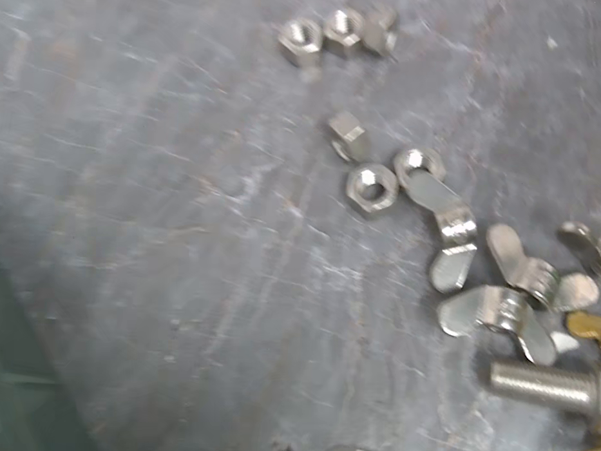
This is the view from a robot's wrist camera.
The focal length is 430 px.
Input: Camera distance of pixel (x=480, y=384) (cm)? Number only.
Output: 17.6
Input: what is distance of pixel (x=389, y=425) to the camera
Measure in cm. Number only.
Output: 17.7
Input: Depth estimate for pixel (x=178, y=129), please. Measure in cm. Number only.
Output: 24.8
